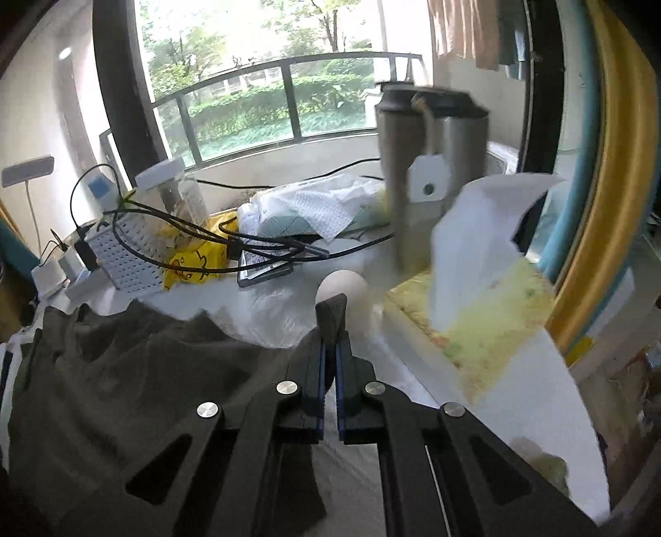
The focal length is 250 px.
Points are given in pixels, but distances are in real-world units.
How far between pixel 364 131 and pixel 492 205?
1.865 metres

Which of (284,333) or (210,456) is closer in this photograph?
(210,456)

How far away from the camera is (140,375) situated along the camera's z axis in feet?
0.561

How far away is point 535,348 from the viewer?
0.481ft

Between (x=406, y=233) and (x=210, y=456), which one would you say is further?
(x=406, y=233)

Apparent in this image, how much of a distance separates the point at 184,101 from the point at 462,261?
190.3 centimetres

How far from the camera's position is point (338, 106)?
4.973 ft

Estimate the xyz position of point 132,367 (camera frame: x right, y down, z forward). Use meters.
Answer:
(-0.189, 0.090, 0.178)

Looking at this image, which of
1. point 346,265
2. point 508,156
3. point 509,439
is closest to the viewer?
point 509,439

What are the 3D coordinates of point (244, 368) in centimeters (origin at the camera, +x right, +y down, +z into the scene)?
(-6.4, 7.1, 17.5)

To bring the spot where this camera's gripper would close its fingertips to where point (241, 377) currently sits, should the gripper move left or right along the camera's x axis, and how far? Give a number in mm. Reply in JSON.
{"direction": "left", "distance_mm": 66}

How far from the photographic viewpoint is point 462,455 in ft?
0.152

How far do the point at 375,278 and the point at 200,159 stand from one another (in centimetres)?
177.8

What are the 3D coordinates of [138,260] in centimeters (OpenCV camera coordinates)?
(-22.8, -1.6, 24.2)

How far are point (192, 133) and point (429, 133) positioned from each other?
181.0 cm

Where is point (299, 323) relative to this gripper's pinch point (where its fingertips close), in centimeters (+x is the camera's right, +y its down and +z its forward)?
(-2.6, 0.5, 8.2)

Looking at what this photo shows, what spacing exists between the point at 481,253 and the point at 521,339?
0.065 meters

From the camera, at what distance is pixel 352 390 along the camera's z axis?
0.079 meters

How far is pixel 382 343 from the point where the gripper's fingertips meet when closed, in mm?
69

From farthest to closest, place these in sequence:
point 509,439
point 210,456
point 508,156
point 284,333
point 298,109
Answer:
point 298,109
point 508,156
point 284,333
point 509,439
point 210,456

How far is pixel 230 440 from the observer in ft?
0.204

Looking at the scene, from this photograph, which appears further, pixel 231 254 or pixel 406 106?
pixel 231 254

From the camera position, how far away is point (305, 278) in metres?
0.248

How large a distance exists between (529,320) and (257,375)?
0.194 m

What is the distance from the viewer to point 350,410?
7.2 cm

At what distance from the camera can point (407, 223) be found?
16.0 centimetres

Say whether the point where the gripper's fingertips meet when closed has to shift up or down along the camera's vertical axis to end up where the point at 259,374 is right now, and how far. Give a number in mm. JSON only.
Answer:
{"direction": "down", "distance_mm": 37}
